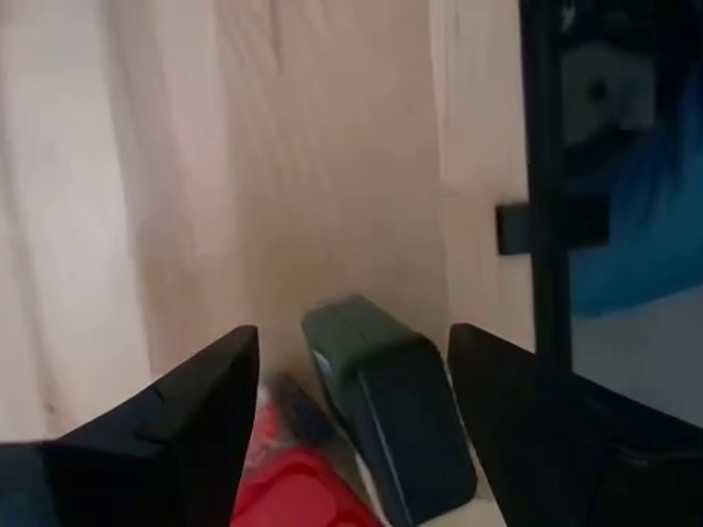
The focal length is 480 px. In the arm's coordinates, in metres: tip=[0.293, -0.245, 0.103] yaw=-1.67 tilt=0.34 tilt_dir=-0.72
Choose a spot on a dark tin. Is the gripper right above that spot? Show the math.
Dark tin: at (388, 403)
Where the gripper would land: (280, 295)
Offset right in the image ≈ 0.019 m
Offset up in the image ≈ -0.022 m
Image right, in the arm's axes = (cos(yaw), sin(yaw)) = (cos(-1.67), sin(-1.67)) = (-0.099, -0.995)
Image up, in the arm's axes = (-sin(yaw), cos(yaw)) = (0.995, -0.099)
Move = offset right * image right + offset up * image up = 0.019 * (-0.099, -0.995) + (-0.022) * (0.995, -0.099) = (-0.024, -0.017) m
Target = tip + move = (0.293, -0.245) + (-0.024, -0.017) = (0.269, -0.262) m
Distance to move = sqrt((-0.024)^2 + (-0.017)^2) = 0.029 m
Lined up (within 0.02 m)? 0.029 >= 0.02, so no
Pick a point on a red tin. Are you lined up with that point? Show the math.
Red tin: at (300, 491)
Where the gripper would land: (280, 295)
Offset right in the image ≈ -0.006 m (as if seen from straight overhead; perspective puts the point's pixel right of the landing spot)
Offset up in the image ≈ -0.048 m
Image right, in the arm's axes = (cos(yaw), sin(yaw)) = (cos(-1.67), sin(-1.67)) = (-0.099, -0.995)
Image up, in the arm's axes = (-sin(yaw), cos(yaw)) = (0.995, -0.099)
Move = offset right * image right + offset up * image up = -0.006 * (-0.099, -0.995) + (-0.048) * (0.995, -0.099) = (-0.047, 0.011) m
Target = tip + move = (0.293, -0.245) + (-0.047, 0.011) = (0.246, -0.234) m
Distance to move = sqrt((-0.047)^2 + 0.011^2) = 0.048 m
Lined up (within 0.02 m)? 0.048 >= 0.02, so no
